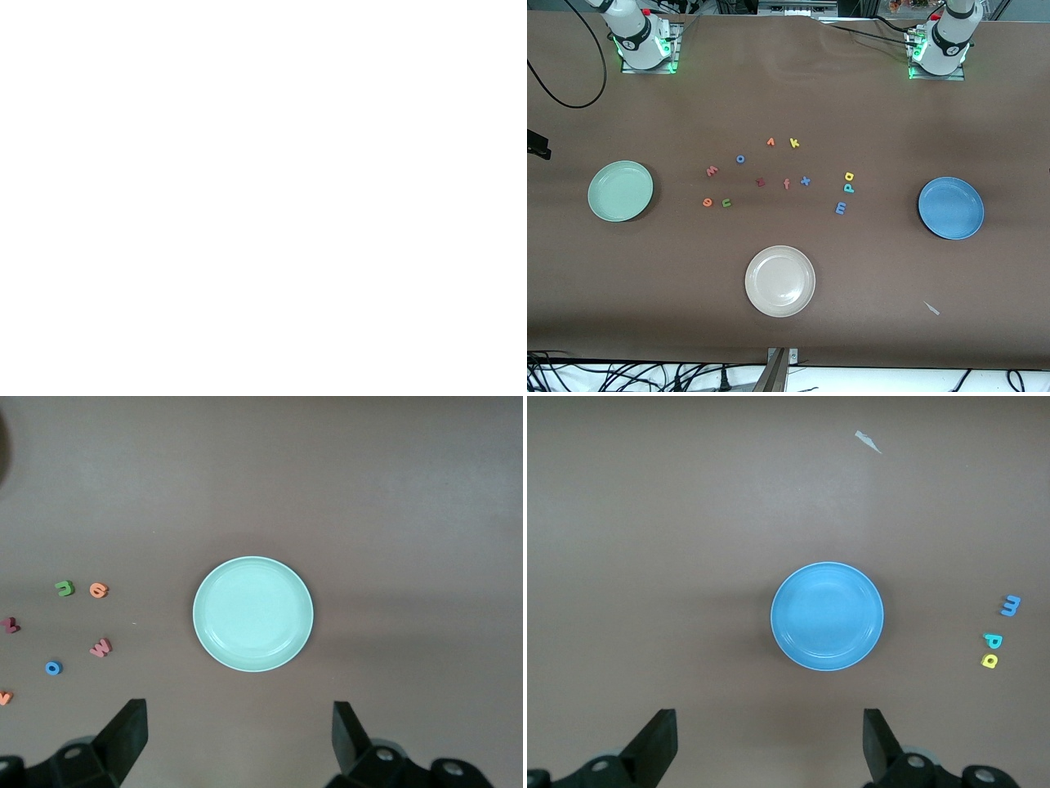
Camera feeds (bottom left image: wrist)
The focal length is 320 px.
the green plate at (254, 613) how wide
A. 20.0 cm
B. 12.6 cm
A
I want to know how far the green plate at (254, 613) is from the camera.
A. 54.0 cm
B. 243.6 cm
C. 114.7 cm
A
